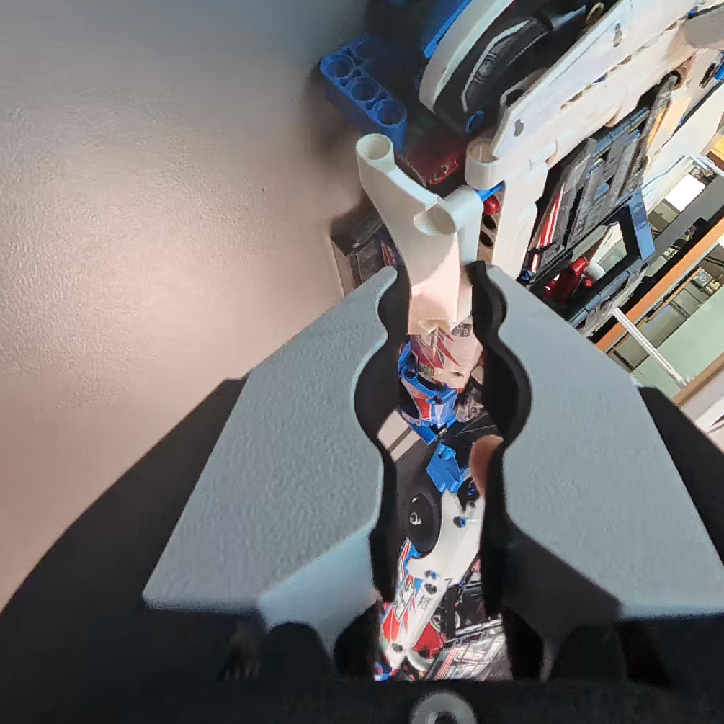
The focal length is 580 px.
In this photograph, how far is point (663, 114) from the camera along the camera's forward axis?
155mm

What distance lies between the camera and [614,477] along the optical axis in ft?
0.246

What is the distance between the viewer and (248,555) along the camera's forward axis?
0.073 meters

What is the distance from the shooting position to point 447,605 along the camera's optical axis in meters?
0.591

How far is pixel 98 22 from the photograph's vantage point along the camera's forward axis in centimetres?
8.8

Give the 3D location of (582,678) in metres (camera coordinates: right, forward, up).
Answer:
(0.022, 0.056, -0.030)

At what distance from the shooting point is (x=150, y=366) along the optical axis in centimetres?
17.0

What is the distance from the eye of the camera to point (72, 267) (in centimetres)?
12.3

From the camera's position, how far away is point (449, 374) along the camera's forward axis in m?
0.228

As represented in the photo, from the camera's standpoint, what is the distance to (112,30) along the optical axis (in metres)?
0.090
